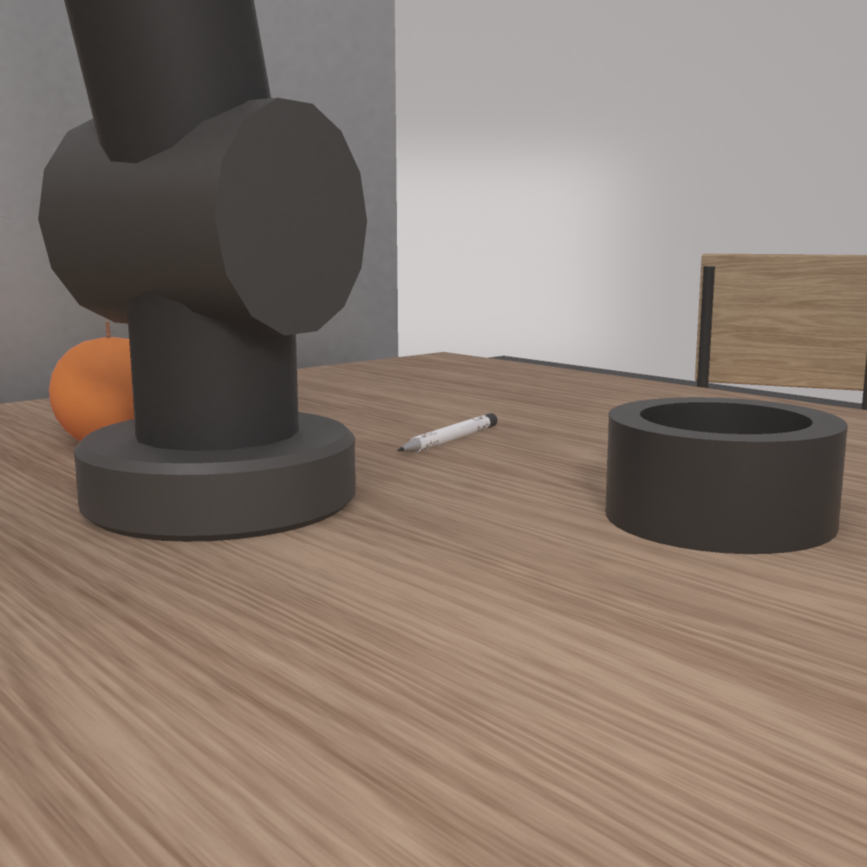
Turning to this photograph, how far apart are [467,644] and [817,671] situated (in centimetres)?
10.9

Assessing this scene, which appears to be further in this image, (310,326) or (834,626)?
(310,326)

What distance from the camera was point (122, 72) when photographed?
0.398m

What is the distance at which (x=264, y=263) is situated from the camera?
1.357 feet

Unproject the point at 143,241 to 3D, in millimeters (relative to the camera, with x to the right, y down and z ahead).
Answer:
(-123, -81, 413)

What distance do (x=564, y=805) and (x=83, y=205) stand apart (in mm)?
328

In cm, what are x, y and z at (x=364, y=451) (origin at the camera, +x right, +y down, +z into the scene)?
(-4.2, 1.1, 59.4)

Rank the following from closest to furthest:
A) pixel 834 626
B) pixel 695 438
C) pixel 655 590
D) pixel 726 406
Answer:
pixel 834 626, pixel 655 590, pixel 695 438, pixel 726 406

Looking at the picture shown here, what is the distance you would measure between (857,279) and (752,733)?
7.302 feet

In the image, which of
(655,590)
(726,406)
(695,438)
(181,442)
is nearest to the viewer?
(655,590)

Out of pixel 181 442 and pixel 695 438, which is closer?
pixel 695 438

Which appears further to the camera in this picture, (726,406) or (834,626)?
(726,406)

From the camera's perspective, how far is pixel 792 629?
13.08 inches

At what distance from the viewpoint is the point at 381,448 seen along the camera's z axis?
0.600 m

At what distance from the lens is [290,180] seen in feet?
1.385

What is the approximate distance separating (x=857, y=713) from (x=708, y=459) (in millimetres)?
145

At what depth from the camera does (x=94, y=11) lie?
0.392m

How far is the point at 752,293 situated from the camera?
92.43 inches

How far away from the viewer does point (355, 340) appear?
1087 millimetres

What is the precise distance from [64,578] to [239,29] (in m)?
0.236

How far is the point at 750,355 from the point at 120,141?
2.163m

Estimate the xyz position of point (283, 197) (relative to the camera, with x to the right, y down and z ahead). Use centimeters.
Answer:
(-6.4, -10.1, 42.0)

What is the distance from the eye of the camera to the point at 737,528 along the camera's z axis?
405 mm
